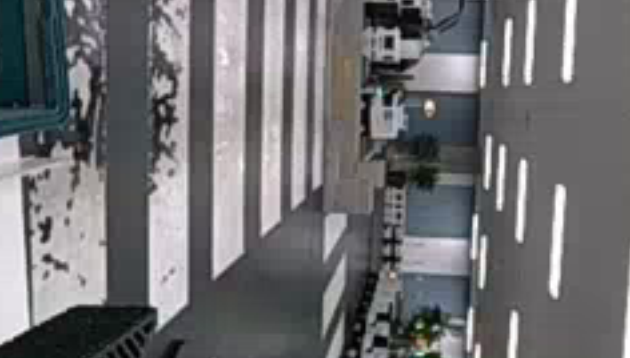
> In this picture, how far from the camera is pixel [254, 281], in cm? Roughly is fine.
414 centimetres.
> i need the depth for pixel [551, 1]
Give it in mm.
6903 millimetres.
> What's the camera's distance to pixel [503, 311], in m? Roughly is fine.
9.41 metres.
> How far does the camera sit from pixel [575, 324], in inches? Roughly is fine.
215 inches.
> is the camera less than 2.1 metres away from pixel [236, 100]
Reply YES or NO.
NO.
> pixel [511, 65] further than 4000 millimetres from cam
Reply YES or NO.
YES.
